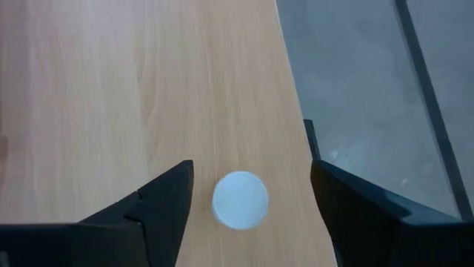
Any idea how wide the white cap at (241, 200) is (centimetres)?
2.8 centimetres

